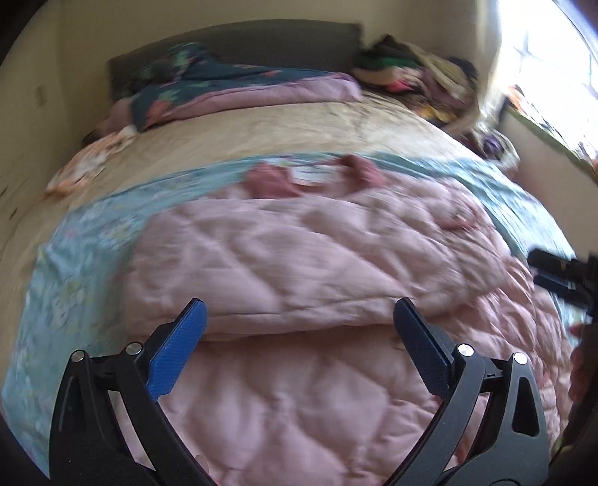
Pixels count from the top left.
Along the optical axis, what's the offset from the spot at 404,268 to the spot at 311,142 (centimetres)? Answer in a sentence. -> The depth of the spot at 311,142 exceeds that of the spot at 404,268 by 40.0 cm.
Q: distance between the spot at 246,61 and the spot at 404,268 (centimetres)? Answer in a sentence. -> The distance separating the spot at 246,61 and the spot at 404,268 is roughly 180.8 cm.
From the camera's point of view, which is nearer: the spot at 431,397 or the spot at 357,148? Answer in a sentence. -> Between the spot at 357,148 and the spot at 431,397, the nearer to the camera turns out to be the spot at 431,397.
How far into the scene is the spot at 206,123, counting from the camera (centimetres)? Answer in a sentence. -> The spot at 206,123 is at a depth of 78.7 cm.
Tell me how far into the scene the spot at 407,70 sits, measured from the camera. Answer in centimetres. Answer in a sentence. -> The picture puts the spot at 407,70 at a depth of 114.1 cm.
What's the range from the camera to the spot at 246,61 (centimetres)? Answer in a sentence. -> The spot at 246,61 appears at a camera distance of 130.2 cm.
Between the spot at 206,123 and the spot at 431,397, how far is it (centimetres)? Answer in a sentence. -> The real-world distance between the spot at 431,397 and the spot at 206,123 is approximately 100.7 cm.
